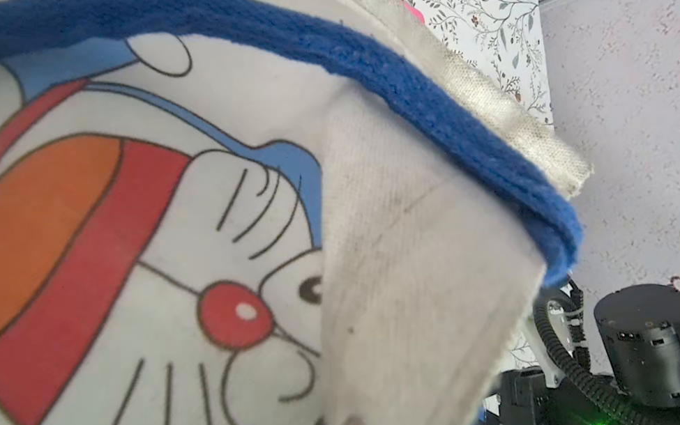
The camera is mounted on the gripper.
Tell me the distance from the viewpoint to the point at [224, 178]. A rough figure will do. Answer in a sentence.

From the viewpoint of this photo, the point at [224, 178] is 145 mm away.

In this picture, how far from the camera is the point at [139, 321]? A rough figure will do. Answer in a sentence.

The distance from the camera to the point at [139, 321] is 124 mm.

Are the camera and the point at [521, 31] less than 850 mm apart?

Yes.

distance from camera to the point at [97, 292]? A rough figure will do. Answer in a sentence.

The point at [97, 292] has a depth from the camera of 126 mm.

Which object has the greater depth, the point at [137, 171] or the point at [648, 352]? Answer in a sentence.

Depth comparison of the point at [137, 171] and the point at [648, 352]: the farther is the point at [648, 352].

Length of the straight line joining the point at [97, 292] and the point at [137, 171]? A rough figure will do. Answer in a sentence.

A straight line from the point at [97, 292] to the point at [137, 171] would be 35 mm long.

How far is the point at [562, 84] from where the picture was taken? A rough figure will do. Answer in a sentence.

The depth at the point at [562, 84] is 776 mm.

If you stretched a string from the point at [562, 84] straight to the point at [521, 31], how long would it be? A rough figure will do. Answer in a sentence.

A straight line from the point at [562, 84] to the point at [521, 31] would be 158 mm long.

